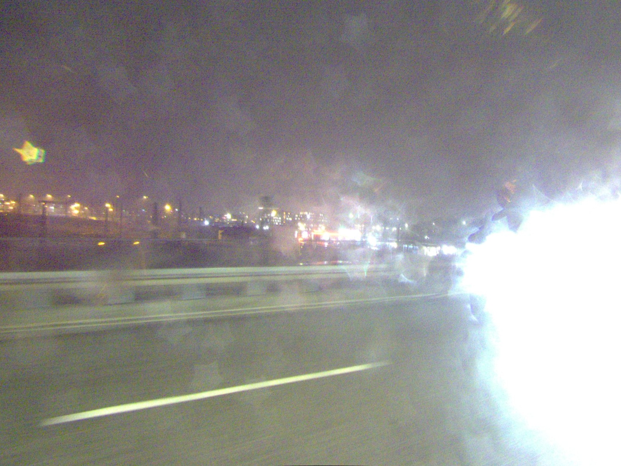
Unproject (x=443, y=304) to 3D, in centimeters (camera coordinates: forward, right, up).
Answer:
(807, 285, -147)

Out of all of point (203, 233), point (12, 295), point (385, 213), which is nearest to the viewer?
point (12, 295)

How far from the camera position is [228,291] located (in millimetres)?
8345

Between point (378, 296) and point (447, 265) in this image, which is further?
point (447, 265)

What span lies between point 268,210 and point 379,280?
13.1 m

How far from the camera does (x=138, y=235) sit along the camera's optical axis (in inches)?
393

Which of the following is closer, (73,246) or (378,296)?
(378,296)

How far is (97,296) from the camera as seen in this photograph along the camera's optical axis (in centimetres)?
751

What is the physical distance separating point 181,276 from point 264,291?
6.18 feet

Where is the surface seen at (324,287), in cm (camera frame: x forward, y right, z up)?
(908, 34, -126)

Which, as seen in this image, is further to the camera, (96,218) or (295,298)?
(96,218)

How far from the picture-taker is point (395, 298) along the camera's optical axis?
28.6ft

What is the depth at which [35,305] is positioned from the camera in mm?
6800

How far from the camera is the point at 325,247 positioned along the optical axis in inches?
488

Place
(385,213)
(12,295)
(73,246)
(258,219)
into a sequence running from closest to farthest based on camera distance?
(12,295)
(73,246)
(258,219)
(385,213)

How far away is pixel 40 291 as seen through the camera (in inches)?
304

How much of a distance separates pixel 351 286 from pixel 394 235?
4.82m

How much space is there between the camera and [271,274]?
8389 millimetres

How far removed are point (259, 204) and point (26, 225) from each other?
76.1 ft

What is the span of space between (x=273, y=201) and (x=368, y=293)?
14413mm

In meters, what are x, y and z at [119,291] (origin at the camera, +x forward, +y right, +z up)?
(7.49, -3.65, -1.08)

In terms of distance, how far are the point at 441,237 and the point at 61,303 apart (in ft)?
40.9

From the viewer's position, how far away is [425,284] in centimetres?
1029
